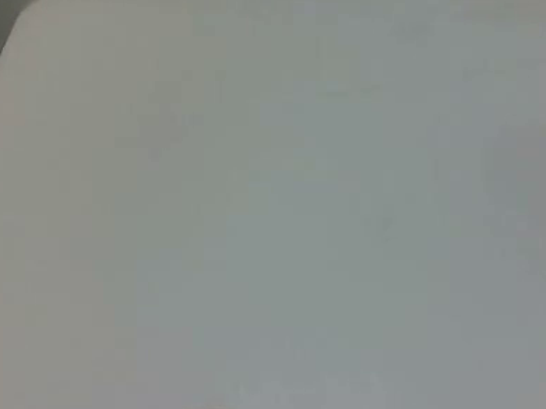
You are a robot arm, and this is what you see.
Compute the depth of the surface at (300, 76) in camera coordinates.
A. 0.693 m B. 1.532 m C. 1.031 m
A

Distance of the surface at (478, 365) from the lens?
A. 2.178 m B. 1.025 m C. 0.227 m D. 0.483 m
D

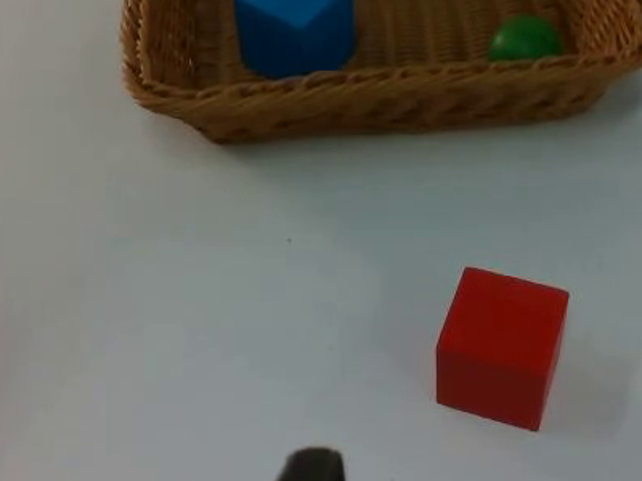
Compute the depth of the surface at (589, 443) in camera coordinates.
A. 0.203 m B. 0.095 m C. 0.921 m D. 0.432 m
D

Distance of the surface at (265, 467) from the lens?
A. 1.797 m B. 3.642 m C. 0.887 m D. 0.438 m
D

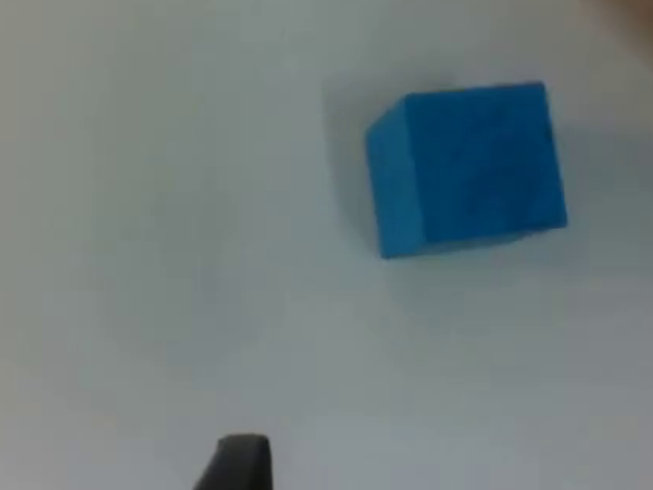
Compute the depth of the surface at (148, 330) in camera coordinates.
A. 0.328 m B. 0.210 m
A

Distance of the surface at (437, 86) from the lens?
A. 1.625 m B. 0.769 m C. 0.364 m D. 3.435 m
C

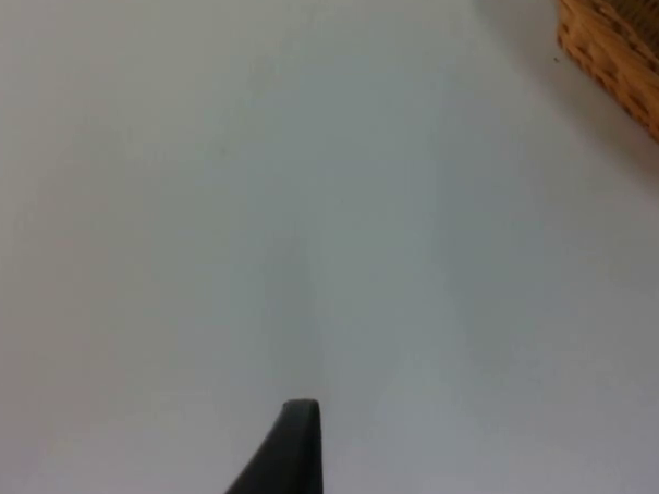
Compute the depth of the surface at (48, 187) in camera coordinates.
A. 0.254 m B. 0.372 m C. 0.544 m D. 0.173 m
B

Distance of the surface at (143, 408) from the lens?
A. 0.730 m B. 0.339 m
B

